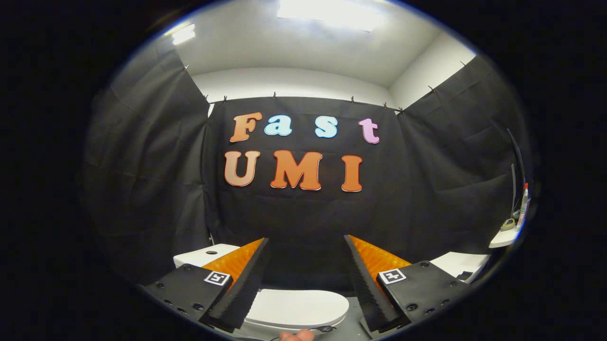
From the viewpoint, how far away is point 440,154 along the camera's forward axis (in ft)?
3.39

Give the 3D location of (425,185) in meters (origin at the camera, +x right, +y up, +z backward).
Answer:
(1.078, -0.089, -1.151)

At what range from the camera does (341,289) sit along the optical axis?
3.541ft

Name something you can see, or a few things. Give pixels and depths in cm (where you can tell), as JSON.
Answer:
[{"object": "little white shelf", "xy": [505, 237]}, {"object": "thin dark cable", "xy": [312, 328]}, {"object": "toilet lid", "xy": [298, 306]}, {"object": "white toilet tank", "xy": [205, 254], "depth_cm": 53.5}, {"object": "black cloth wall", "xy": [303, 208], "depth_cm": 121.9}]

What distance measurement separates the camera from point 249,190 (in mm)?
1224

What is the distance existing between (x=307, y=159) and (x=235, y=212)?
2.666 feet

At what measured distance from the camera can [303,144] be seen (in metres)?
1.32

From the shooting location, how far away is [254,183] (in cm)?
123.6

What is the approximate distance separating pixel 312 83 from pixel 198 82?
2.44 m

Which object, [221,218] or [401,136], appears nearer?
[221,218]

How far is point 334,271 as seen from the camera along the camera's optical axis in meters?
1.12

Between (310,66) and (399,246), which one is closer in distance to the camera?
(399,246)

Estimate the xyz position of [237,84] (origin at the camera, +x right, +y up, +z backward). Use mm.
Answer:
(-1262, 1883, -2069)

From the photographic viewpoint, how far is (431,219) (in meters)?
1.02

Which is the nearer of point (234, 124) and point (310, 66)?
point (234, 124)

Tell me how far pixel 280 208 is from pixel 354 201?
60.9 cm

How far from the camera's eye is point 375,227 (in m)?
1.21

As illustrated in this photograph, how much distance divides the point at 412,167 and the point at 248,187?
1542mm
